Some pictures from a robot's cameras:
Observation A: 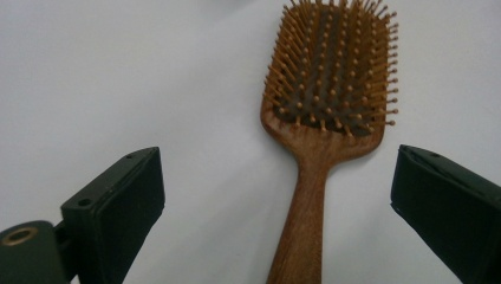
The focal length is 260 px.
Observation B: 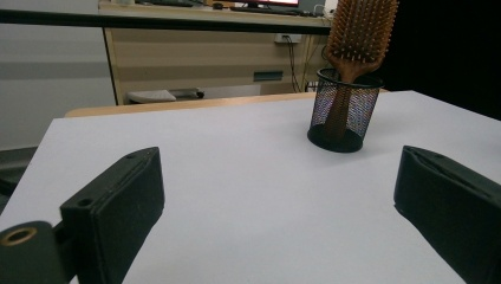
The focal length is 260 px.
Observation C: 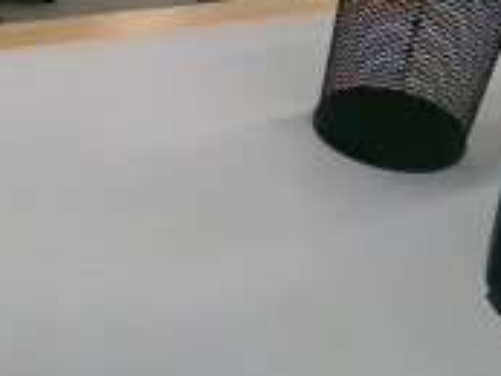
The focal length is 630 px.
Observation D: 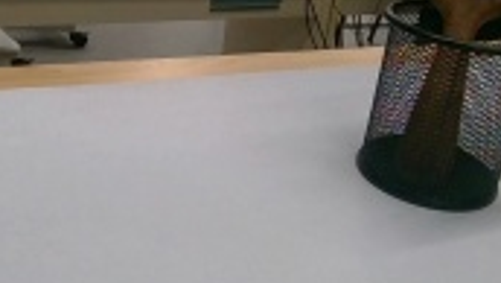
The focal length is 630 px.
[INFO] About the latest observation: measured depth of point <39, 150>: 0.368 meters
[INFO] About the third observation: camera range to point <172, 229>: 0.278 meters
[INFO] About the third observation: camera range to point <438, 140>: 0.338 meters
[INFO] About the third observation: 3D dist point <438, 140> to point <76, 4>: 1.949 meters
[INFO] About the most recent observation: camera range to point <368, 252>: 0.328 meters
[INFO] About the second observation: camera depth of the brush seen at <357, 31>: 0.357 meters
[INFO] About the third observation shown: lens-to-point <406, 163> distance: 0.341 meters
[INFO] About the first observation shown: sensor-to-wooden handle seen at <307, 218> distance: 0.145 meters
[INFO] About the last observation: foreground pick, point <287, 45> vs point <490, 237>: point <490, 237>
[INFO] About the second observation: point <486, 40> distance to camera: 0.866 meters
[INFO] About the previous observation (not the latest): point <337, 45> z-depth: 0.336 meters
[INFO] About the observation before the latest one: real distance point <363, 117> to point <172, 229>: 0.121 meters
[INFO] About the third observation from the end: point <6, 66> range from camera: 1.084 meters
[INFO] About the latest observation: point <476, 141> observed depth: 0.360 meters
